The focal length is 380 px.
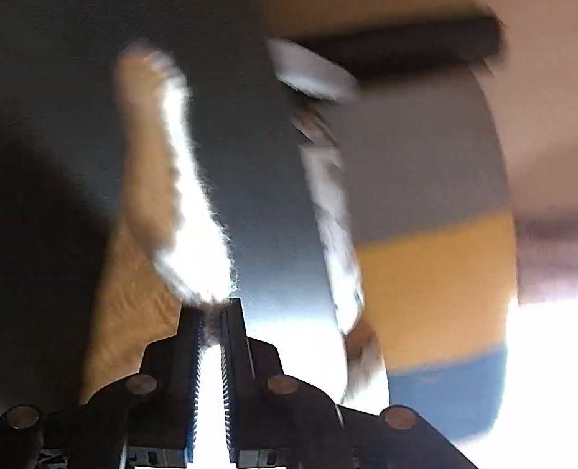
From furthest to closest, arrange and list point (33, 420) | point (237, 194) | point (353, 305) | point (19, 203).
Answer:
point (353, 305) > point (237, 194) > point (19, 203) > point (33, 420)

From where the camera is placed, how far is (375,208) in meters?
0.943

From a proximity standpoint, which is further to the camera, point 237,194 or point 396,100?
point 396,100

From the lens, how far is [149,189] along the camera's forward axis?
0.409 feet

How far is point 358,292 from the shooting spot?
2.818ft

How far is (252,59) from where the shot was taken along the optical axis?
35.8cm

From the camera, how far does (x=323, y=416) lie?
0.070 m

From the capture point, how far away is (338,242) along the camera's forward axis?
757 mm

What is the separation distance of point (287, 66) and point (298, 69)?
0.116 feet

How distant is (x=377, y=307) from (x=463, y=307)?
0.806 ft

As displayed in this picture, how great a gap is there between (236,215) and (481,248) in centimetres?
84.9

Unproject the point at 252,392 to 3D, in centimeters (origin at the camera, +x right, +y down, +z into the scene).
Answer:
(-0.7, 3.5, 7.9)

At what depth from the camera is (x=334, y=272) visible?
72.5 centimetres

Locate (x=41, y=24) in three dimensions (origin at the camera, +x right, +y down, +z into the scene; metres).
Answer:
(-0.120, -0.106, 0.140)

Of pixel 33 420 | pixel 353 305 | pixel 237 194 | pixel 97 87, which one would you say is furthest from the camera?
pixel 353 305

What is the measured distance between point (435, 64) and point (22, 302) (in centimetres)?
103.2

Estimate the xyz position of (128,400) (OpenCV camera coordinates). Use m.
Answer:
(-0.030, 0.034, 0.067)

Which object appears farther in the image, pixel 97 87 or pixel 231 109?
pixel 231 109

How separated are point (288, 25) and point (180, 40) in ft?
3.467

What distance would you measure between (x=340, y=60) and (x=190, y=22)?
749mm

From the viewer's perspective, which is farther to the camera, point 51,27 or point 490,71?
point 490,71

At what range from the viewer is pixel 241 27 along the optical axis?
348 millimetres

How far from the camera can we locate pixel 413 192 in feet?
3.034
